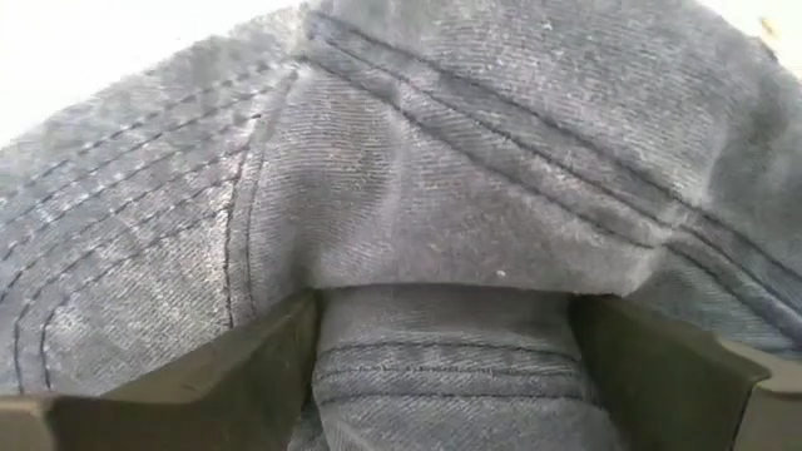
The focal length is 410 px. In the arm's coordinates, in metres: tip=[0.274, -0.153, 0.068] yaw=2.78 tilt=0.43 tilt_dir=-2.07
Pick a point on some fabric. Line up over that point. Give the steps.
Fabric: at (460, 160)
Going straight down, the gripper lands at: (441, 300)
Error right in the image ≈ -0.001 m
Error up in the image ≈ 0.031 m
Image right, in the arm's axes = (cos(yaw), sin(yaw)) = (cos(2.78), sin(2.78)) = (-0.935, 0.354)
Image up, in the arm's axes = (-sin(yaw), cos(yaw)) = (-0.354, -0.935)
Move = error right × image right + error up × image up = -0.001 × (-0.935, 0.354) + 0.031 × (-0.354, -0.935) = (-0.010, -0.029) m
New position = tip + move = (0.274, -0.153) + (-0.010, -0.029) = (0.264, -0.182) m
Distance to move = √((-0.010)² + (-0.029)²) = 0.031 m
Lined up already (within 0.02 m)? 0.031 ≥ 0.02, so no
